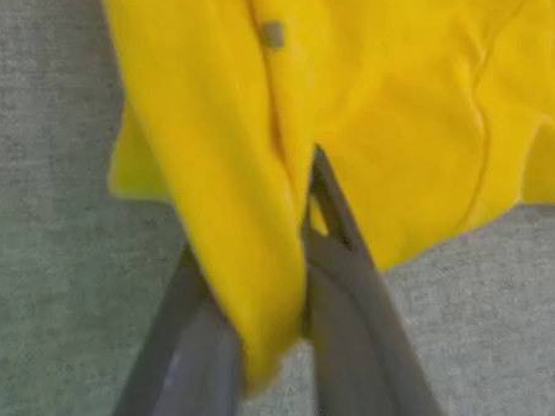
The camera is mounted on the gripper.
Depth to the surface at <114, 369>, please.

Roughly 4.1 inches

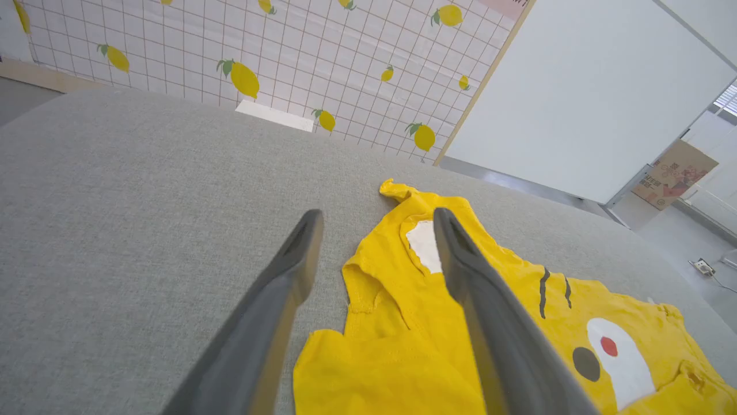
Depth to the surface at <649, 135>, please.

Roughly 48.8 inches

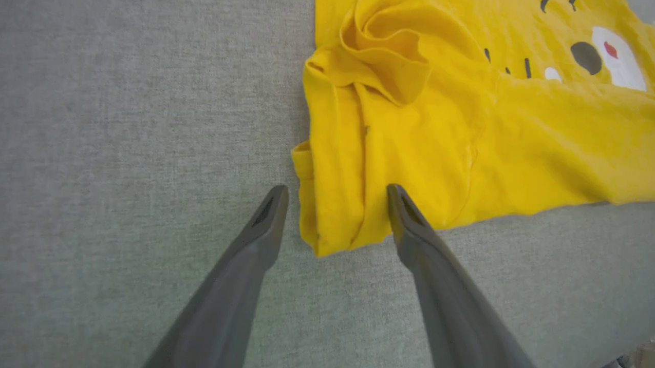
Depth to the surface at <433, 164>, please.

Roughly 4.8 inches

